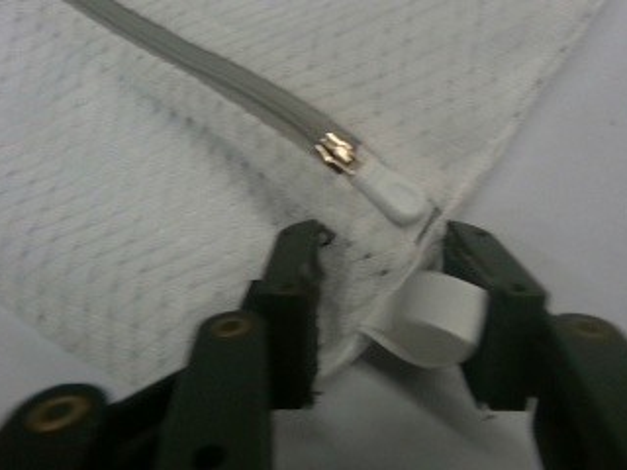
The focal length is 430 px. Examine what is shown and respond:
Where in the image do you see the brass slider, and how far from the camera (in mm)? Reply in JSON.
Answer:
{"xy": [337, 151], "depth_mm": 100}

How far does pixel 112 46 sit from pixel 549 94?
0.132 m

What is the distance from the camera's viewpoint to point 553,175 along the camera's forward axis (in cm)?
11.9

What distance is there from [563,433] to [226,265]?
0.245 ft

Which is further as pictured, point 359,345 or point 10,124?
point 10,124

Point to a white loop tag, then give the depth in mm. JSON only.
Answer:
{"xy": [434, 318], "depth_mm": 76}

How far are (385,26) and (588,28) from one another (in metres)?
0.067

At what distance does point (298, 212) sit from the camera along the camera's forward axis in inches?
4.10

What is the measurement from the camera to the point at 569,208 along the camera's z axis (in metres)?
0.116

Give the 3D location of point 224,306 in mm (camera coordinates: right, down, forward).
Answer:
(-20, 16, 99)

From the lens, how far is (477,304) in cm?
7.5

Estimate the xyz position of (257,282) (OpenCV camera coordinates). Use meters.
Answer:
(-0.010, 0.009, 0.078)

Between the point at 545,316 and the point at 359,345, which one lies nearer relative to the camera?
the point at 545,316

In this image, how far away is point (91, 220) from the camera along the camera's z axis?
11.1 centimetres

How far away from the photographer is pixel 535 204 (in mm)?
117

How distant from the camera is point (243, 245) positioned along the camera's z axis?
104 millimetres

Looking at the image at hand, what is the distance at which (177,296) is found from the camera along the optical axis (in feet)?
0.330

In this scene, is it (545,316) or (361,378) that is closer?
(545,316)

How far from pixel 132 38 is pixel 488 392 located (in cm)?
13.1
